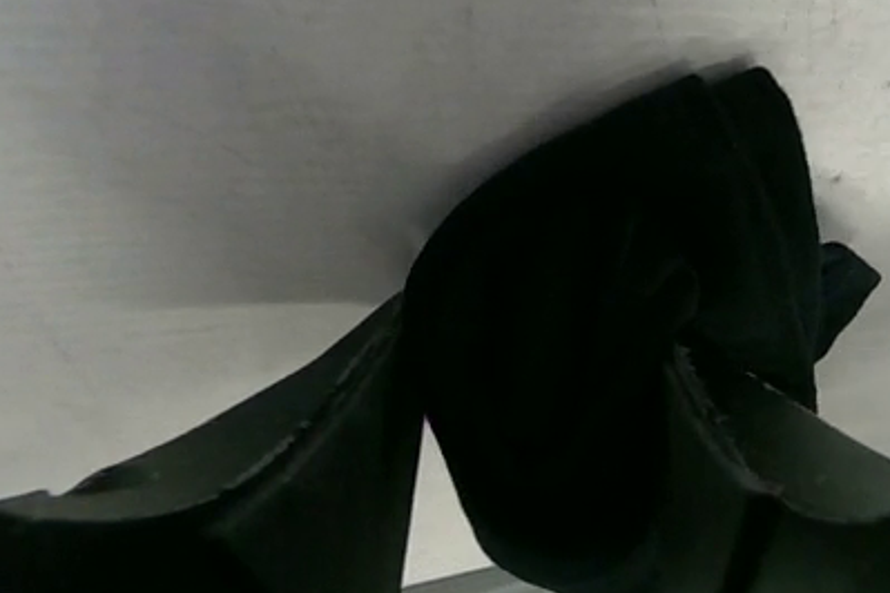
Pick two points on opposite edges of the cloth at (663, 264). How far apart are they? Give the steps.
Actual size ≈ 8.3 cm
Opposite edges: (472, 525), (786, 97)
Size in pixels = √((786 - 472)² + (525 - 97)²) = 531 px
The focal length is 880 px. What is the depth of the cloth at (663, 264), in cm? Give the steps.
Distance from the camera = focal length × actual size / size in pixels = 880 × 8.3 / 531 = 13.8 cm
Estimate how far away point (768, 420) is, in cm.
8.9
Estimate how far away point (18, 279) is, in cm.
11.9
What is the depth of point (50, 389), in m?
0.141
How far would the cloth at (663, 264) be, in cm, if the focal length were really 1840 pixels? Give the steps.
Distance from the camera = focal length × actual size / size in pixels = 1840 × 8.3 / 531 = 28.8 cm
